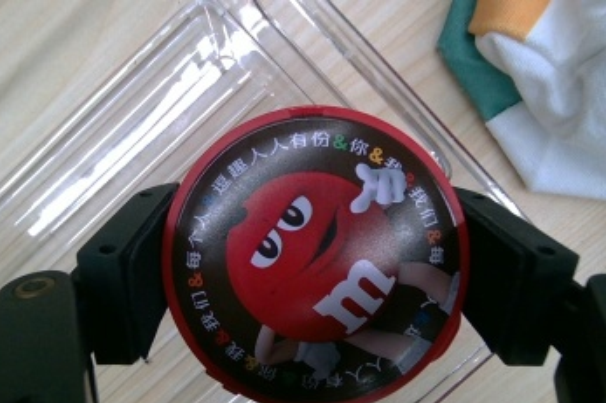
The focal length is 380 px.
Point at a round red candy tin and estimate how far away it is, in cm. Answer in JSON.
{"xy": [315, 252], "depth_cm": 7.9}
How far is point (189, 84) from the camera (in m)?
0.170
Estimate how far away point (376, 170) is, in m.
0.078
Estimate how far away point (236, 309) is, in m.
0.081
